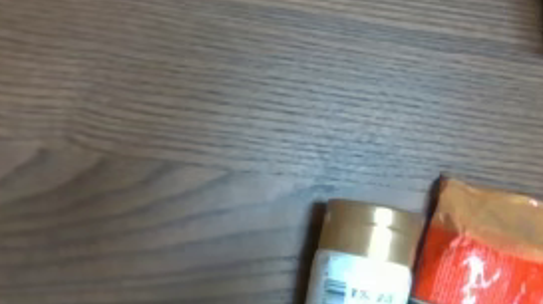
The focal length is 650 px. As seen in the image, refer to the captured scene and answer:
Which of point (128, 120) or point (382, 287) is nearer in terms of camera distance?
point (382, 287)

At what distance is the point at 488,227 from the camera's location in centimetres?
32.6

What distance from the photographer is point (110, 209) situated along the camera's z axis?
1.100 ft

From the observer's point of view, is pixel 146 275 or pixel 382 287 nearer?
pixel 382 287

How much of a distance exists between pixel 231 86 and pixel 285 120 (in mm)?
34

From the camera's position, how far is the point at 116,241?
334 millimetres

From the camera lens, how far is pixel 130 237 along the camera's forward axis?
13.18 inches

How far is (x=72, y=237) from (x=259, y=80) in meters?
0.125

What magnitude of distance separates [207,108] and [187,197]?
4.8 cm

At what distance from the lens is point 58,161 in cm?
33.6

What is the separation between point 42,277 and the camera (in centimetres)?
32.9

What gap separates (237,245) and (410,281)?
91 mm

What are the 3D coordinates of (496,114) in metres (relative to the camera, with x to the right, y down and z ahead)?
(0.128, -0.021, 0.358)

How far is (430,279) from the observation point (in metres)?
0.316

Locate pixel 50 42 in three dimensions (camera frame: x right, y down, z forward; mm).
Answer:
(-113, -56, 341)

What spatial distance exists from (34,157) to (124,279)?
7.6 cm

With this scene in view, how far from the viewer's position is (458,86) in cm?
35.8

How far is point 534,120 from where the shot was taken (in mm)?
360

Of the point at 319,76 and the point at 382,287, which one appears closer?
the point at 382,287

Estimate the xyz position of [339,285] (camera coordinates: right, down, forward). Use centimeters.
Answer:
(3.2, 6.3, 30.4)

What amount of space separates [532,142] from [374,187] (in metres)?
0.096
